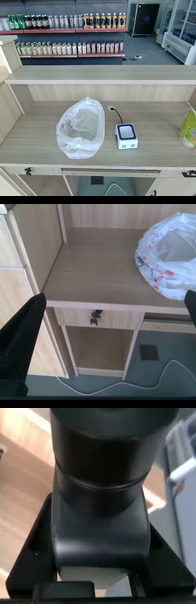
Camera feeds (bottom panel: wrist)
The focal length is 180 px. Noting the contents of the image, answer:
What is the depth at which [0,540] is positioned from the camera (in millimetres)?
513

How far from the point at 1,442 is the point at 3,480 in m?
0.181

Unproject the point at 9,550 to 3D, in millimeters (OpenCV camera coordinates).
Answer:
(-275, 139, 517)

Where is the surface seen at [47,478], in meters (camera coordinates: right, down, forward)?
(-0.217, -0.115, 0.730)

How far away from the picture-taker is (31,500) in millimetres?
644

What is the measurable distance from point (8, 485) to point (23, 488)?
5.6 centimetres

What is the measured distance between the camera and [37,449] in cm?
66.8

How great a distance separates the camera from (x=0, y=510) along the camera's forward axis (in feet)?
1.821

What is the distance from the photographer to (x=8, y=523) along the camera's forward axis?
55.4 cm

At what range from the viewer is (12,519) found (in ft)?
1.858

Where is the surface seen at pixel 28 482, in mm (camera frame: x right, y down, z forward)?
(-274, -94, 667)

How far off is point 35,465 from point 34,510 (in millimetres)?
211

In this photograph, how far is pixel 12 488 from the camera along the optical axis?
0.616m

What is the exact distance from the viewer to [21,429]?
2.016ft

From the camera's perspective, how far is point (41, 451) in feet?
2.199
